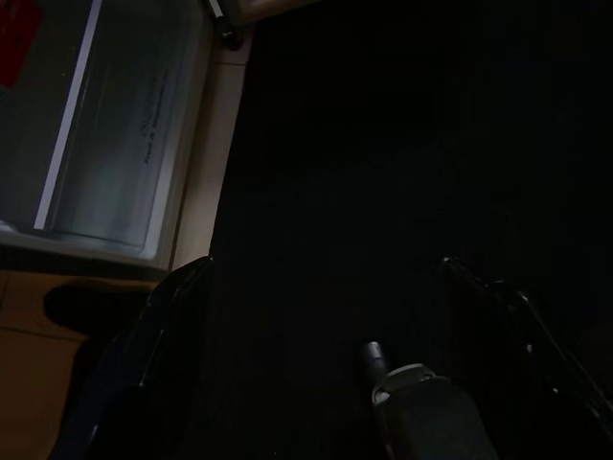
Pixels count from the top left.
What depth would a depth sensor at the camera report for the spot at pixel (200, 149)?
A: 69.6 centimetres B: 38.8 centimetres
A
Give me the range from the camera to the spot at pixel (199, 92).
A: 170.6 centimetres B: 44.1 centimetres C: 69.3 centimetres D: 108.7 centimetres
C
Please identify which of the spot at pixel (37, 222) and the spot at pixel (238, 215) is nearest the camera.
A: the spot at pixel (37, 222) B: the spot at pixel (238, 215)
A
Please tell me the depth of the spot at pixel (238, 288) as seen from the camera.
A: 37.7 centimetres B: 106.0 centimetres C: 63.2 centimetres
C
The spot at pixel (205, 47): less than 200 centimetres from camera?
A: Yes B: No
A
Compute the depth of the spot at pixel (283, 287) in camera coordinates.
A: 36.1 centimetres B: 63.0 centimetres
B
